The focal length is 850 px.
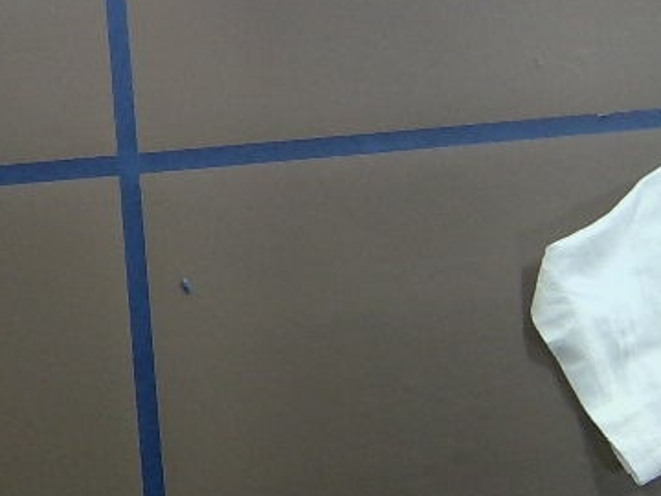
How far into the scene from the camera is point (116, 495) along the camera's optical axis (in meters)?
0.394

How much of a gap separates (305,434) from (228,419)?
0.037m

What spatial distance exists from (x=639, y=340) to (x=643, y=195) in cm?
7.0

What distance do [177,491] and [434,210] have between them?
0.181 m

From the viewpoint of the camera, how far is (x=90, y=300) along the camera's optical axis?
1.303 feet

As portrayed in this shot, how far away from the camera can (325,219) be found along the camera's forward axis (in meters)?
0.414

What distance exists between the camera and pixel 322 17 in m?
0.418

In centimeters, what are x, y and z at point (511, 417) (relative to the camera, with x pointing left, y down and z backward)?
(-8.5, 8.1, -42.0)

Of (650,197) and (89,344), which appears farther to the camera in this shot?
(650,197)

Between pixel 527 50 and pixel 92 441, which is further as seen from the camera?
pixel 527 50

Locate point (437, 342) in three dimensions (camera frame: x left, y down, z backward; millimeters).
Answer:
(-51, 45, -418)

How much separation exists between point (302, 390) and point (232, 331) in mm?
43

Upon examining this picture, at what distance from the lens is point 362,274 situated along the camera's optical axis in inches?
16.33

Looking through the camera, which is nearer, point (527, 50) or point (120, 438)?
point (120, 438)

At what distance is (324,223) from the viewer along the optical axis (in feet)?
1.357

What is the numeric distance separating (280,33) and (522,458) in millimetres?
234

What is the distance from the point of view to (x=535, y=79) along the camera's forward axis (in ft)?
1.413

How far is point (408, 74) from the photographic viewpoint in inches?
16.64

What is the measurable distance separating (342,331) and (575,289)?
11.3 cm

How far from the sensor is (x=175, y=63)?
1.337ft

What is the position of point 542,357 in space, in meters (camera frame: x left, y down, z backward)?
(-0.101, 0.052, -0.424)
